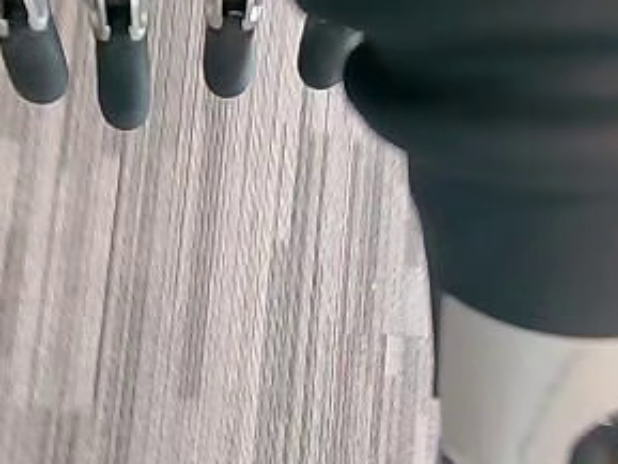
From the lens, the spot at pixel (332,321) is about 832 mm away.
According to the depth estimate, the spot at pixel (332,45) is 168 mm from the camera.
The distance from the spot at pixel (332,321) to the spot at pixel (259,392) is 138 mm.
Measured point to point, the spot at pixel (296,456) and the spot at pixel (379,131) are 771 mm apart.
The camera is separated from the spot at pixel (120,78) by 170 mm.
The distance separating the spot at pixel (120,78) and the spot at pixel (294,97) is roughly 643 mm.
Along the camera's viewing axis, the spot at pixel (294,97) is 801 mm out.
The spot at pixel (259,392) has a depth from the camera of 754 mm.
